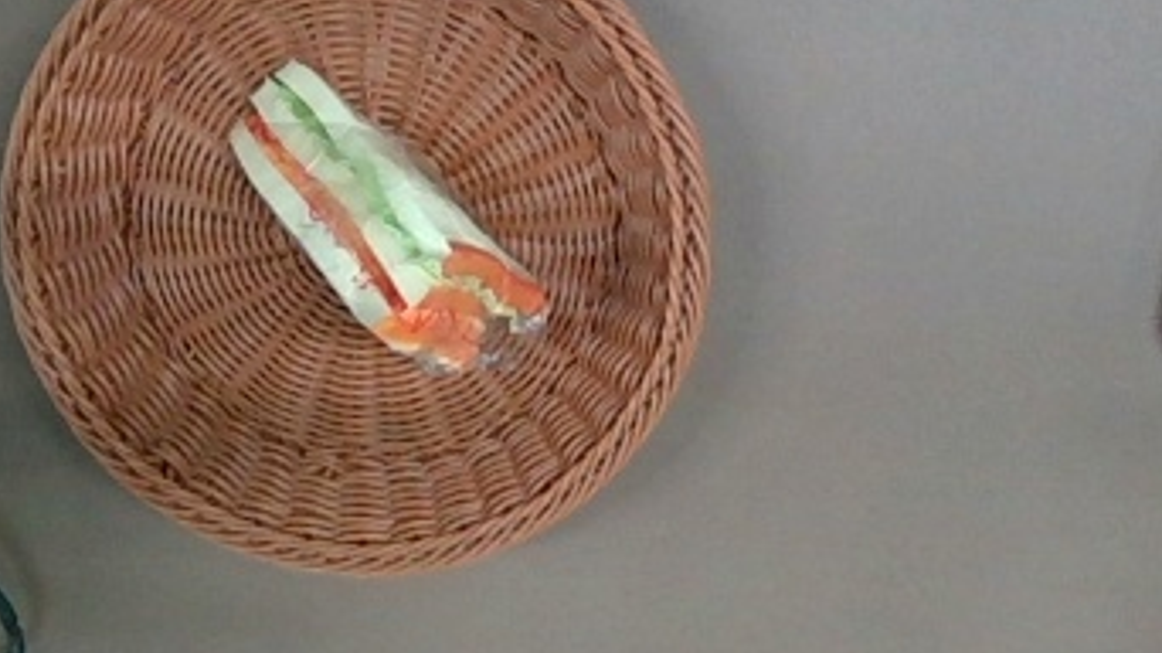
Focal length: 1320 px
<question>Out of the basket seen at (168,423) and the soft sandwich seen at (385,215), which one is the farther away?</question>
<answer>The basket, it's more distant.</answer>
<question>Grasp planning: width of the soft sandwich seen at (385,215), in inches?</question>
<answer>2.2 inches or so.</answer>
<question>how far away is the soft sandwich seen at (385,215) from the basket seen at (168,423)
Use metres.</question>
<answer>Around 0.164 metres.</answer>
